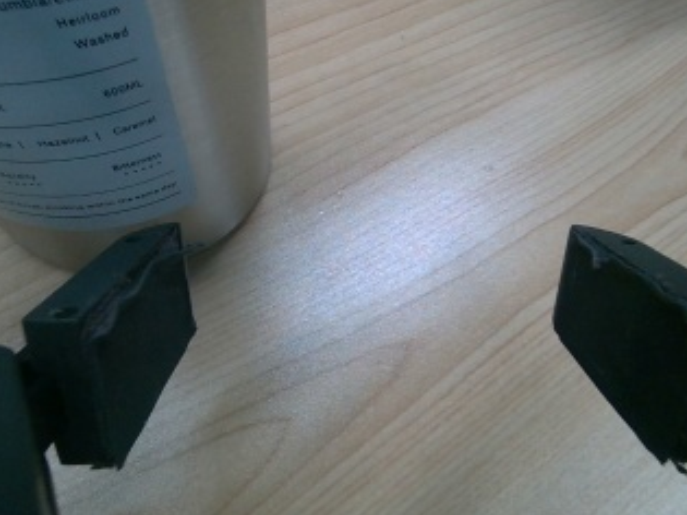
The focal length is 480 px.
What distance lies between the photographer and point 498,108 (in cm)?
18.5

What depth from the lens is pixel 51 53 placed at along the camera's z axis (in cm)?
7.2

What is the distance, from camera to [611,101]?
0.635ft

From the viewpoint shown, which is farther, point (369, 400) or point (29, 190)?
point (369, 400)

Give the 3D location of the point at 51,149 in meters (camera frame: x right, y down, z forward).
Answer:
(-0.055, -0.020, 0.088)

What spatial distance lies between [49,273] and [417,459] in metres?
0.116

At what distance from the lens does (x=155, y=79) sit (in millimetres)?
85

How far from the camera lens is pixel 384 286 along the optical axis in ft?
0.478

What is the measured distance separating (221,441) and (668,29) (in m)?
0.260

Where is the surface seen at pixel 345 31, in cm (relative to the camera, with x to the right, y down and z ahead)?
(0.1, -9.4, 19.6)

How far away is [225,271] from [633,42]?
208 mm

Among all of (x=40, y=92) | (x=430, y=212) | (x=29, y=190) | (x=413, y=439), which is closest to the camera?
(x=40, y=92)

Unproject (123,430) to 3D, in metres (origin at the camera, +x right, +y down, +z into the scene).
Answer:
(-0.035, 0.028, 0.076)

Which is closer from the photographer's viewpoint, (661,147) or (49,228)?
(49,228)

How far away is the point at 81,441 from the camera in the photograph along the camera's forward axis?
72mm

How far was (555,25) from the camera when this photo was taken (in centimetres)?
21.3

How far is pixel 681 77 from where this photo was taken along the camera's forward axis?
205mm

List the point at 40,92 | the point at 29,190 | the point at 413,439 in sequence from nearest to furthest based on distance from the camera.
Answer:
the point at 40,92
the point at 29,190
the point at 413,439

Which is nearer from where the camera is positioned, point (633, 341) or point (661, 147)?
point (633, 341)

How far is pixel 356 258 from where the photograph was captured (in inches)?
5.87

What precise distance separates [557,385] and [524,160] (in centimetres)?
8.2

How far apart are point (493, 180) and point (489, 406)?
3.13 inches

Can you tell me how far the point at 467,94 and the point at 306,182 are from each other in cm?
7.8
